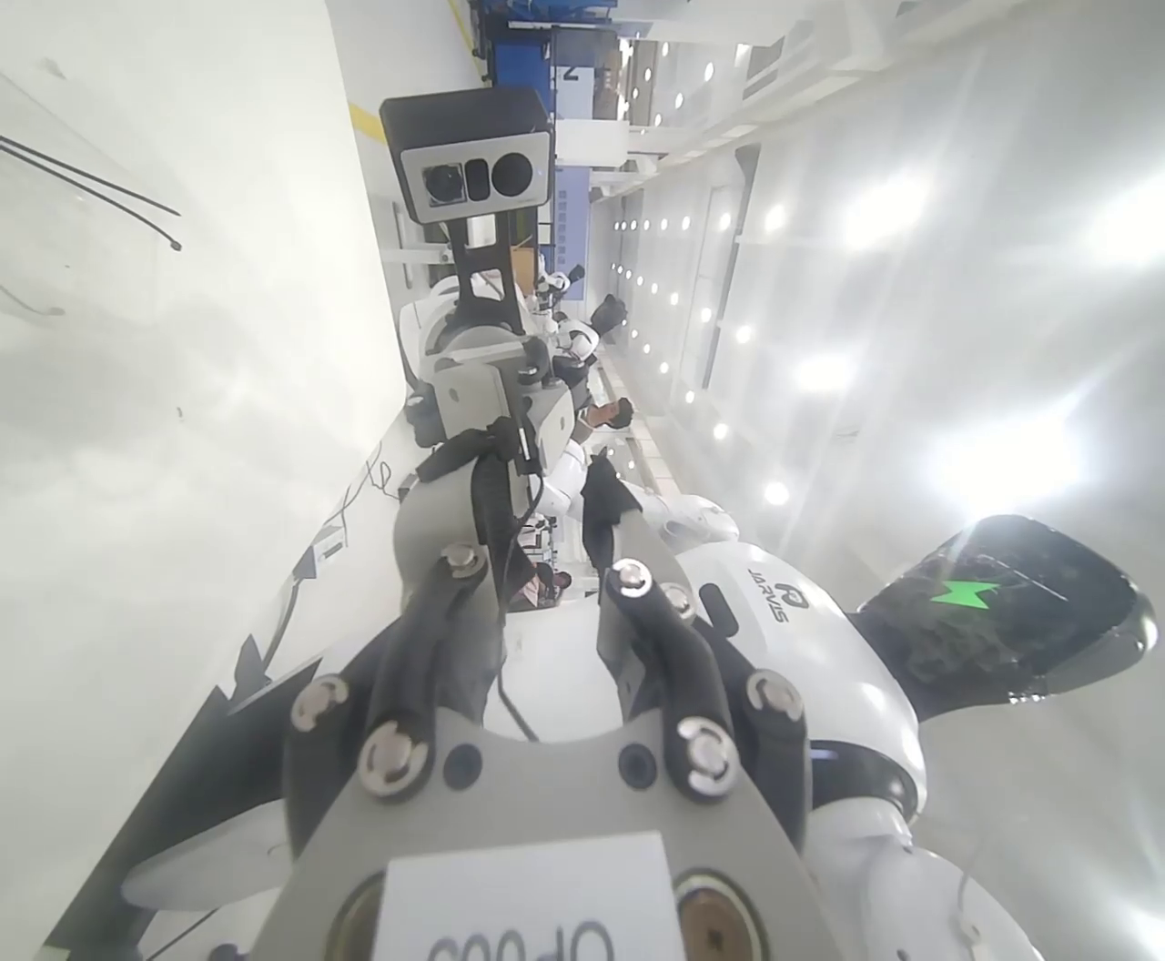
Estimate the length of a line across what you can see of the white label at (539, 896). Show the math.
True size ~ 3.5 cm
Endpoints: (383, 896), (673, 896)
Size in the image = 673 - 383 = 290 px
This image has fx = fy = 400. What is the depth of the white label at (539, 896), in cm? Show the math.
Depth = focal length * true size / size in the image = 400 * 3.5 / 290 = 4.8 cm
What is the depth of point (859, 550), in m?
4.01
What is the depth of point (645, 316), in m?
7.16
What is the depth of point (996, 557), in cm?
45.5
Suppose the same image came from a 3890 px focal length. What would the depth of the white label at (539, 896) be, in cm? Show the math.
Depth = focal length * true size / size in the image = 3890 * 3.5 / 290 = 46.9 cm
